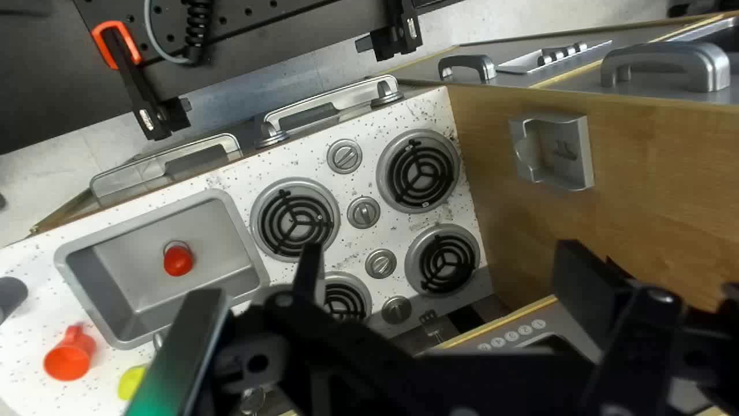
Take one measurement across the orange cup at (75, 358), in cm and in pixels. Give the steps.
Actual size ≈ 5.1 cm
Opposite edges: (57, 344), (88, 368)
Size in pixels = √((88 - 57)² + (368 - 344)²) = 39 px
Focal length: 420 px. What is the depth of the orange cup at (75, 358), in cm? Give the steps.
Distance from the camera = focal length · actual size / size in pixels = 420 · 5.1 / 39 = 54.9 cm
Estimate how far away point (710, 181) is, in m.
0.311
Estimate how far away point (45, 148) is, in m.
1.025
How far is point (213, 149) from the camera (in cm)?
71.8
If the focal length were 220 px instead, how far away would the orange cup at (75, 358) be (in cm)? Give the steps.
Distance from the camera = focal length · actual size / size in pixels = 220 · 5.1 / 39 = 28.8 cm
